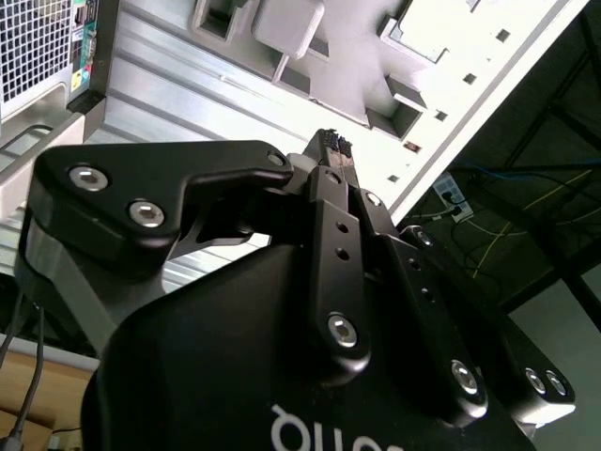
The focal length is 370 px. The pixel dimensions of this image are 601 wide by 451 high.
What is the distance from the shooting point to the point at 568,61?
1.068 meters

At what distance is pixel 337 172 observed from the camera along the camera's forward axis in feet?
0.451

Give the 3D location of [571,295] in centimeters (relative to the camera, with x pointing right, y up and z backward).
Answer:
(112.2, -29.3, -151.2)

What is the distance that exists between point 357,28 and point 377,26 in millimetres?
17

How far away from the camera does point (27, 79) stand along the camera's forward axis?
0.235 metres

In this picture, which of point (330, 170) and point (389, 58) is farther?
point (389, 58)

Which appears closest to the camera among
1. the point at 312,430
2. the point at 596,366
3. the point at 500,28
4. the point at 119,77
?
the point at 312,430

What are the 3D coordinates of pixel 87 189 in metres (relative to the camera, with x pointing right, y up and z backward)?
(-0.041, 0.007, -0.073)

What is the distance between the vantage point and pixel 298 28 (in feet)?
0.585

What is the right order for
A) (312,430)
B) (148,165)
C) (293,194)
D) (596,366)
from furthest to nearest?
(596,366)
(293,194)
(148,165)
(312,430)

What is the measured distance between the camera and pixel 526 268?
1.602m

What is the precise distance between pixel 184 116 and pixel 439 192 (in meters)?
1.197

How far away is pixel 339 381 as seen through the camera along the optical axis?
6.8 cm

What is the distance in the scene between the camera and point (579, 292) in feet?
3.697

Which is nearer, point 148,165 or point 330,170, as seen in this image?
point 148,165

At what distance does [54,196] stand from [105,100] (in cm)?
31.8

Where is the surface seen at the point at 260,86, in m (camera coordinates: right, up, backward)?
(-0.035, 0.126, -0.343)

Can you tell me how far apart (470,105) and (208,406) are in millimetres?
369

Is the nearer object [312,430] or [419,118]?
[312,430]

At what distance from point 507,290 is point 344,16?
5.725 ft

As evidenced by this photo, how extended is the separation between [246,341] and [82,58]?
31.8 centimetres

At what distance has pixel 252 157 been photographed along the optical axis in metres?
0.113

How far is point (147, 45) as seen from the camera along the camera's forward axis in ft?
1.055
